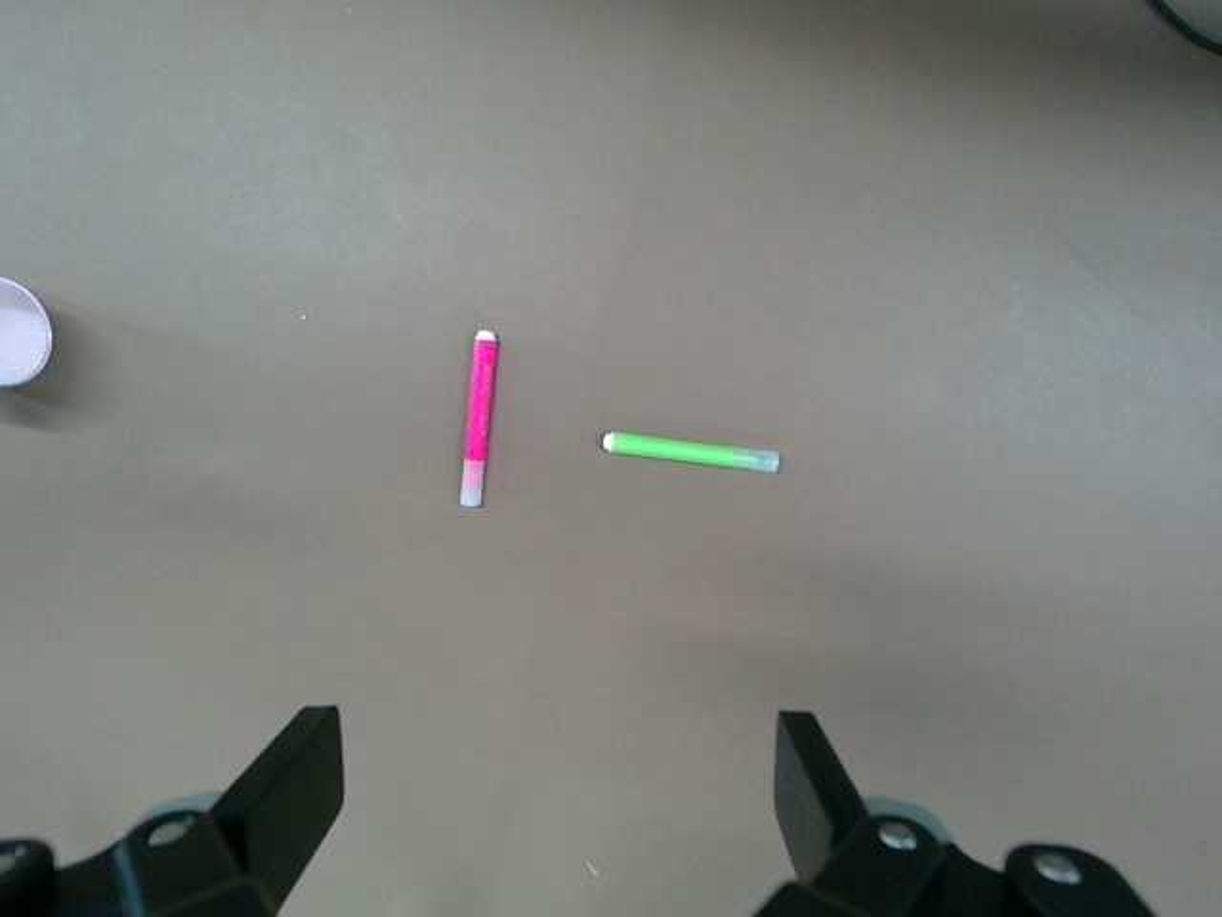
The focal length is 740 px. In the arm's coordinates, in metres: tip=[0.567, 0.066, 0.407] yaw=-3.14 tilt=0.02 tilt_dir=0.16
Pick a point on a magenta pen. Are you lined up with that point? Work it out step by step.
Magenta pen: at (480, 419)
Spot straight below the gripper: (607, 475)
Gap right in the picture: about -0.096 m
Gap up in the picture: about 0.044 m
Picture right, in the arm's axes = (cos(yaw), sin(yaw)) = (cos(-3.14), sin(-3.14)) = (-1.000, -0.002)
Picture up, in the arm's axes = (-sin(yaw), cos(yaw)) = (0.002, -1.000)
Move = gap right * picture right + gap up * picture up = -0.096 * (-1.000, -0.002) + 0.044 * (0.002, -1.000) = (0.096, -0.044) m
Target = tip + move = (0.567, 0.066) + (0.096, -0.044) = (0.663, 0.022) m
Length of the move = sqrt(0.096^2 + (-0.044)^2) = 0.106 m
Lined up (within 0.02 m)? 0.106 >= 0.02, so no
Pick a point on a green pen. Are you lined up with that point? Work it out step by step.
Green pen: at (690, 453)
Spot straight below the gripper: (607, 475)
Gap right in the picture: about 0.063 m
Gap up in the picture: about 0.017 m
Picture right, in the arm's axes = (cos(yaw), sin(yaw)) = (cos(-3.14), sin(-3.14)) = (-1.000, -0.002)
Picture up, in the arm's axes = (-sin(yaw), cos(yaw)) = (0.002, -1.000)
Move = gap right * picture right + gap up * picture up = 0.063 * (-1.000, -0.002) + 0.017 * (0.002, -1.000) = (-0.063, -0.017) m
Target = tip + move = (0.567, 0.066) + (-0.063, -0.017) = (0.504, 0.049) m
Length of the move = sqrt((-0.063)^2 + (-0.017)^2) = 0.065 m
Lined up (within 0.02 m)? 0.065 >= 0.02, so no
